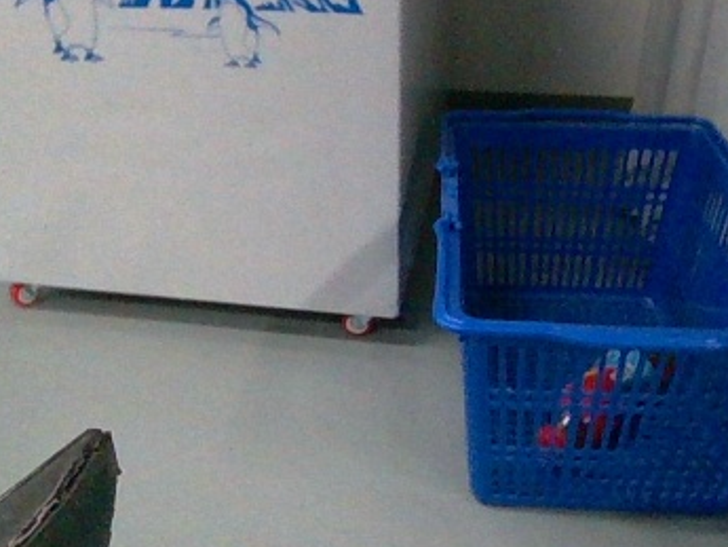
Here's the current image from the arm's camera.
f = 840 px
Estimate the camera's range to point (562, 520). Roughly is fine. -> Maybe 80 centimeters.
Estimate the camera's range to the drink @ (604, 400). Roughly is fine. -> Maybe 73 centimeters.
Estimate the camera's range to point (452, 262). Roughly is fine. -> Maybe 75 centimeters.
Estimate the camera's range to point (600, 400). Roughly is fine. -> Maybe 73 centimeters.
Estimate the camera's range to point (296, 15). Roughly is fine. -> Maybe 82 centimeters.
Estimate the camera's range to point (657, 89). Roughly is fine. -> Maybe 114 centimeters.
